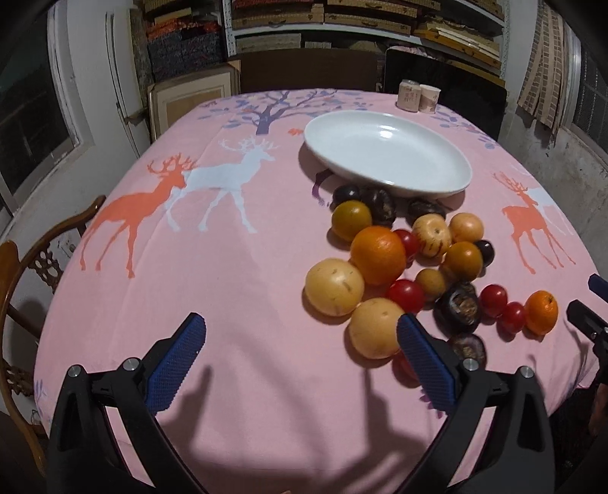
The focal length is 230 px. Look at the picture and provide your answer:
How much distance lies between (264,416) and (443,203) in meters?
0.297

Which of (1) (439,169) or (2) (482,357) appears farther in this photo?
(1) (439,169)

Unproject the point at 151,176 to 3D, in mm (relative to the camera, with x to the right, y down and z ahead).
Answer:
(-227, -112, 292)

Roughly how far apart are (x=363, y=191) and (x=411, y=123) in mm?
262

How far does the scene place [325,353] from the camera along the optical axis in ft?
0.488

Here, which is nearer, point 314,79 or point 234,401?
point 234,401

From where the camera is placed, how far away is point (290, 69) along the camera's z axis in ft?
3.535

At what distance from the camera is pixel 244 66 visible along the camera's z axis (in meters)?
1.049

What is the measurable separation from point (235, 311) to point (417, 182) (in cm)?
26.6

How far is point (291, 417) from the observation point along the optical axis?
4.65 inches

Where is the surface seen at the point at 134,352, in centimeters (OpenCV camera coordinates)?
(-13.3, 8.1, 13.9)

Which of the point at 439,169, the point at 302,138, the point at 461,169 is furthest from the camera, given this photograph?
the point at 302,138

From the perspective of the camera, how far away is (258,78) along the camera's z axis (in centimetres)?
110.3

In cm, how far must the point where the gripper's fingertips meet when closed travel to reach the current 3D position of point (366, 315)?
4.2

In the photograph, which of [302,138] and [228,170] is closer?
[228,170]

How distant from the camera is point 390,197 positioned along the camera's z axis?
0.228 meters

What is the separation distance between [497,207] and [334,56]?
1321 millimetres

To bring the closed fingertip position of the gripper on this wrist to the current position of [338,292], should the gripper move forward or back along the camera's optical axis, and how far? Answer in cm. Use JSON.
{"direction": "forward", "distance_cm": 2.2}

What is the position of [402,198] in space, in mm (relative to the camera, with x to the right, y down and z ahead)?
(123, -63, 258)

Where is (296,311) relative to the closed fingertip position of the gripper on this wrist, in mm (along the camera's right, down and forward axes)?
(-2, 10, 40)

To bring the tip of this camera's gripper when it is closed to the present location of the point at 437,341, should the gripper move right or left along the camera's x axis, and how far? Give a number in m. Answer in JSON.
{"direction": "right", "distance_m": 0.056}

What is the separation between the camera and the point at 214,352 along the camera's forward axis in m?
0.147

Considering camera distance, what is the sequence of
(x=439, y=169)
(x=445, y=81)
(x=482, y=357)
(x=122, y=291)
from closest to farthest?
(x=482, y=357) → (x=122, y=291) → (x=439, y=169) → (x=445, y=81)

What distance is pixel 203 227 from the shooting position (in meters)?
0.228

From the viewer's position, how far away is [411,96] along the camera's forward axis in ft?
1.601

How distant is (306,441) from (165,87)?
68.40 inches

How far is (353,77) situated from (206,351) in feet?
4.984
